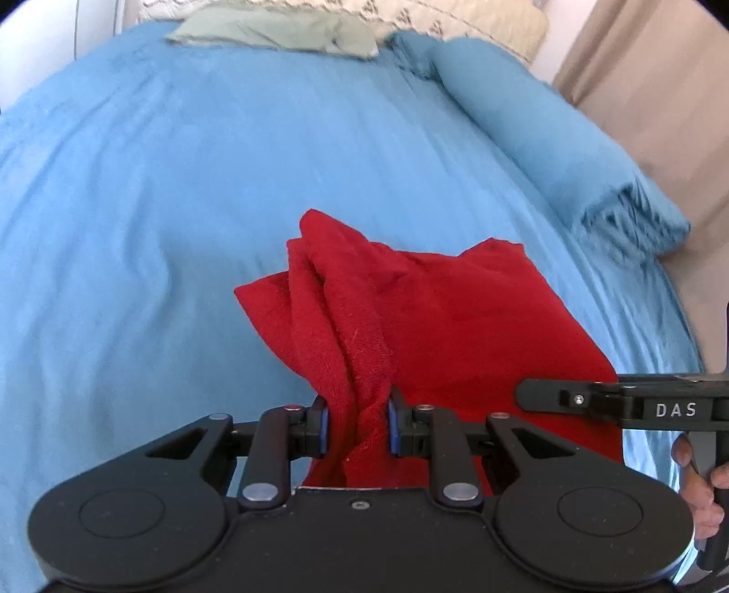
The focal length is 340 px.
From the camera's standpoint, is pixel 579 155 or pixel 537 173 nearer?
pixel 579 155

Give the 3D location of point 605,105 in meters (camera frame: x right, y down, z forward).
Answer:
(0.839, -0.731, 0.769)

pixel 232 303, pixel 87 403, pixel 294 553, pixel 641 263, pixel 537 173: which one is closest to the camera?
pixel 294 553

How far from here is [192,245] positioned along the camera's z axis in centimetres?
28.4

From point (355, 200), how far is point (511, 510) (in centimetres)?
38.4

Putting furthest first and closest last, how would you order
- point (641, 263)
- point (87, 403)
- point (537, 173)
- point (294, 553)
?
point (641, 263), point (537, 173), point (87, 403), point (294, 553)

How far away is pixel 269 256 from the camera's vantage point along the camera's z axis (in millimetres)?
303

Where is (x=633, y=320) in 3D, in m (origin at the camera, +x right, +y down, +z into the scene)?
(0.470, 0.006, 0.451)

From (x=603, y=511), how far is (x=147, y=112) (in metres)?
0.65

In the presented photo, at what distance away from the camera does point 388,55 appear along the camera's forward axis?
0.98 metres

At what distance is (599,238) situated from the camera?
0.54 m

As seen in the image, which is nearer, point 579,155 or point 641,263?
point 579,155

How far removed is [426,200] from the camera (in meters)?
0.44

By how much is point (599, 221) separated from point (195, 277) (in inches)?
25.83

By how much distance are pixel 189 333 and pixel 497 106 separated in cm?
78.1

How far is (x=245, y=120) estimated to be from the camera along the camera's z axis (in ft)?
1.45

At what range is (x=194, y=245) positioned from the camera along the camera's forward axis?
28.4 centimetres

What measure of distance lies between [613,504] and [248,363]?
0.24m

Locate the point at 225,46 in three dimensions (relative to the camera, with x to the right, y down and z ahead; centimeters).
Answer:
(-40.1, -78.6, 68.9)

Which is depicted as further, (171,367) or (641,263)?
(641,263)

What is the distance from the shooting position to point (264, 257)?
30.1 centimetres

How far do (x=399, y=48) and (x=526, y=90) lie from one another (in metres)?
0.72

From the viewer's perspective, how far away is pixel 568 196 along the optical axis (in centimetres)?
49.4
